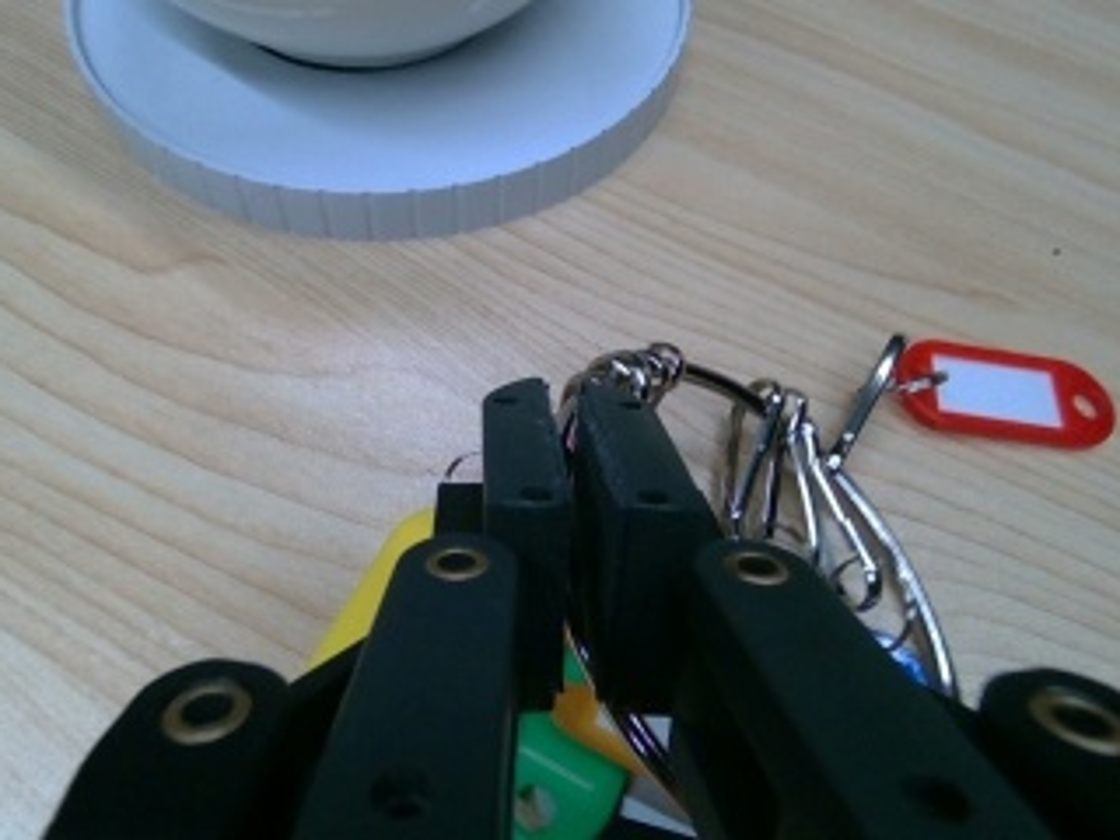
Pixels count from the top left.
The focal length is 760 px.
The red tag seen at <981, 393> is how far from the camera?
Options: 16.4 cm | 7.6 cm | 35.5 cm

16.4 cm

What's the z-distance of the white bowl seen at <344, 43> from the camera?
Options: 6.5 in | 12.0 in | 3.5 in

6.5 in

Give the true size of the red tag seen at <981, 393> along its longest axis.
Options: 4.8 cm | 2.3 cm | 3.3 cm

4.8 cm

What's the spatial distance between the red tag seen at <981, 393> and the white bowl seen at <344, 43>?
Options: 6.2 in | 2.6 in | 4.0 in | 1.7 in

6.2 in

